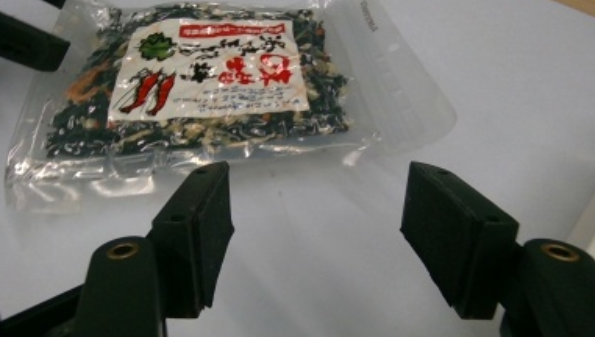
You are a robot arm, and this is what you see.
Prompt: I need to know: is the bag at (199, 81) nearer the camera than point (303, 266) is?
Response: No.

Prompt: Of point (300, 85) and point (470, 61), is the latter farther from the camera?
Response: Yes.

Prompt: How far is point (211, 25) from me, looking through this camera?
Response: Roughly 24.7 centimeters.

Prompt: Does point (520, 267) fall at a range of less than 10 centimeters from the camera?
Response: Yes.

